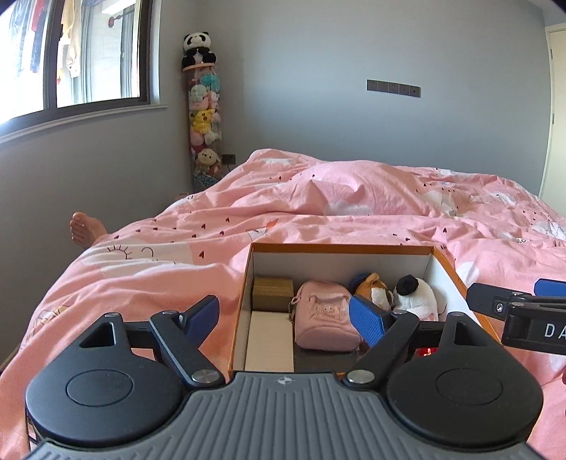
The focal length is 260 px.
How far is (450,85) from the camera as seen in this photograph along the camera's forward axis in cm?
154.1

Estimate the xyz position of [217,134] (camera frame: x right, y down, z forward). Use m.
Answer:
(-0.540, -0.834, 2.000)

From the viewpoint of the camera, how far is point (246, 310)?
1.049ft

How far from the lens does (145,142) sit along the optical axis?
1502 mm

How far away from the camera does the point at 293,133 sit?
2.002m

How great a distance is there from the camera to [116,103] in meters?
1.254

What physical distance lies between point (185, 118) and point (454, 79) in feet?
7.289

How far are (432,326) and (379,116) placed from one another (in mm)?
2083

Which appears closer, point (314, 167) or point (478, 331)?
point (478, 331)

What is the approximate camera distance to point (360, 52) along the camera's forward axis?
1.611 meters

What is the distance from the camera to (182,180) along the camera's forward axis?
6.564ft

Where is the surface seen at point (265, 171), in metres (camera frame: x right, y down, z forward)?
(-0.073, -0.255, 1.023)

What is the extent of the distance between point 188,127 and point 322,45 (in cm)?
127.4

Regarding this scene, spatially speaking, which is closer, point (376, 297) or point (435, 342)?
point (435, 342)

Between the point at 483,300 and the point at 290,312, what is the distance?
0.267 m

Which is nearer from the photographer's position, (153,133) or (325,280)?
(325,280)

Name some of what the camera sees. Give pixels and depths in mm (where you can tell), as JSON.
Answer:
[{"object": "pink duvet", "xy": [353, 197], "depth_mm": 708}, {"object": "window", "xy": [88, 53]}, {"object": "open orange-edged cardboard box", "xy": [339, 249], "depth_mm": 383}, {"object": "black cap", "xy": [406, 285], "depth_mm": 339}, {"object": "brown dog plush", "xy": [371, 288], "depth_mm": 356}, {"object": "pink mini backpack", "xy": [325, 318], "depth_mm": 323}]

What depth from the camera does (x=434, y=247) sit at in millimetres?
376
